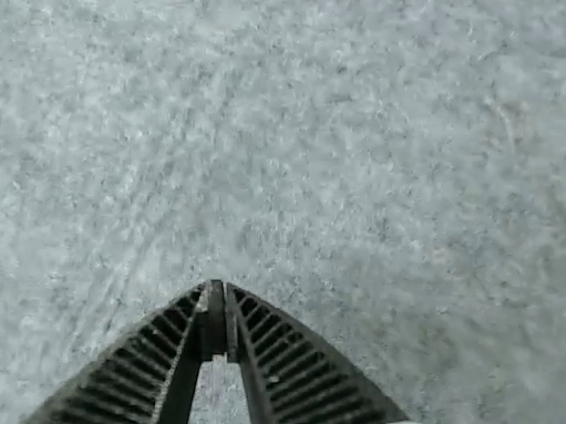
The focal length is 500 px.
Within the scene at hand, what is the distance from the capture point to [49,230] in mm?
184

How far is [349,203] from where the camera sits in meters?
0.20

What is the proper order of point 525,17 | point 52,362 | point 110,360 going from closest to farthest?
point 110,360
point 52,362
point 525,17

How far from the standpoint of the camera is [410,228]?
197 mm

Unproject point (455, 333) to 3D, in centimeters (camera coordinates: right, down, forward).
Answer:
(6.3, 4.5, 19.0)

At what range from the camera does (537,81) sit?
0.701 feet

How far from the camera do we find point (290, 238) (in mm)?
191

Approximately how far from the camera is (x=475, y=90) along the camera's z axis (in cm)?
21.1

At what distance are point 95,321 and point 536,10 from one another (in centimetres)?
21.7

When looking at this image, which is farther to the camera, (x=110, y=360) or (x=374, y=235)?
(x=374, y=235)

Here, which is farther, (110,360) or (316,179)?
(316,179)

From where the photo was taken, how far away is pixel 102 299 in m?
0.18

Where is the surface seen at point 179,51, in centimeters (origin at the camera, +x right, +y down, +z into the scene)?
(-4.2, -6.5, 20.3)

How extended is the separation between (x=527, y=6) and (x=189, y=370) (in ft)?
0.67

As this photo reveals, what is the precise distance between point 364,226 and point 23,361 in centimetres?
13.4

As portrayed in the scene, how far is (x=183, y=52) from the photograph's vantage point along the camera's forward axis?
20.3cm

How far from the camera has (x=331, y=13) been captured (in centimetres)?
21.2

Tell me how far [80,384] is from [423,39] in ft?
0.61

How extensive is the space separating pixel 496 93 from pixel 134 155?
14.7cm

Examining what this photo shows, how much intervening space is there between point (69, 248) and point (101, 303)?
0.96 inches

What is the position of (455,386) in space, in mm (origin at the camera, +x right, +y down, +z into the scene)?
(61, 63, 186)

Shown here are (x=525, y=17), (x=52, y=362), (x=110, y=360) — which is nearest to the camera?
(x=110, y=360)

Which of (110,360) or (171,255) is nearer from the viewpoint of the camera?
(110,360)
